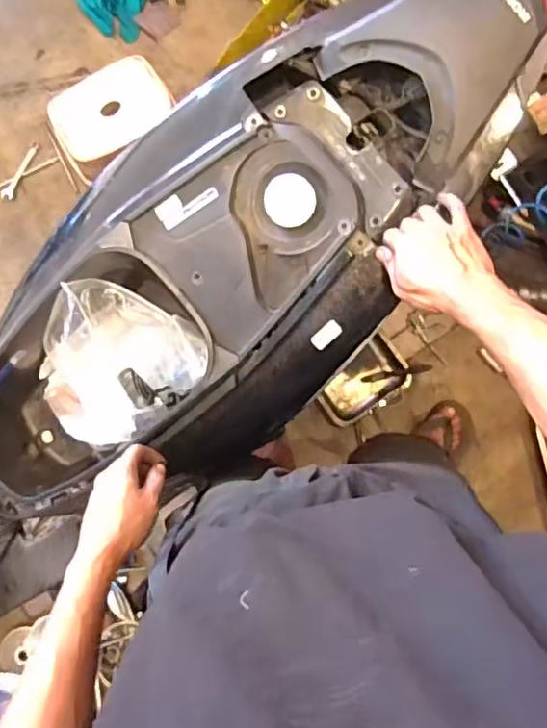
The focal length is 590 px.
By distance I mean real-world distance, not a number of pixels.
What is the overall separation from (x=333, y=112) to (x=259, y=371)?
1.019ft

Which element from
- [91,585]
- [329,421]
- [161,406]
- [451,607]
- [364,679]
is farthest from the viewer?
[329,421]

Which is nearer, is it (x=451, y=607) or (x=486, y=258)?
(x=451, y=607)

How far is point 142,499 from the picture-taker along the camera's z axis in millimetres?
606

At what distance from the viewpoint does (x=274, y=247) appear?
663mm

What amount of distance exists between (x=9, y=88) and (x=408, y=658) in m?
1.611

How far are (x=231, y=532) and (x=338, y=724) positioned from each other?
163 millimetres

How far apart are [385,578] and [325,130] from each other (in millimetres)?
495

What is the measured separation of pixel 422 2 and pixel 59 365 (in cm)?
61.5

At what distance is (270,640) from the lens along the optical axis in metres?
0.316

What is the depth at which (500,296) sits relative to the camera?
514 mm

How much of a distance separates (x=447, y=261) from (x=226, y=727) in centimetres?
42.6

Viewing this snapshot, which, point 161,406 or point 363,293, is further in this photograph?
point 161,406

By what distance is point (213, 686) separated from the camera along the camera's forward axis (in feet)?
0.953

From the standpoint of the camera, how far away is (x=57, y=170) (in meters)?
1.420

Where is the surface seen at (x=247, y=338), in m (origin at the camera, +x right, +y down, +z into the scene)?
(-0.030, -0.032, 0.691)

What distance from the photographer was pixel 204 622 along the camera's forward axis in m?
0.338

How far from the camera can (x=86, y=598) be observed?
52.2cm

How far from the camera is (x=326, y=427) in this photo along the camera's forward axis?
147.4 cm

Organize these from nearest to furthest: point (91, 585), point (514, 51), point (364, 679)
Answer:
1. point (364, 679)
2. point (91, 585)
3. point (514, 51)

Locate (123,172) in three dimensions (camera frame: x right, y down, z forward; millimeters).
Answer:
(-188, -241, 714)

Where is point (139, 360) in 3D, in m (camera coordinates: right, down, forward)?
(-0.178, -0.007, 0.778)

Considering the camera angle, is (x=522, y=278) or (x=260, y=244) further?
(x=522, y=278)
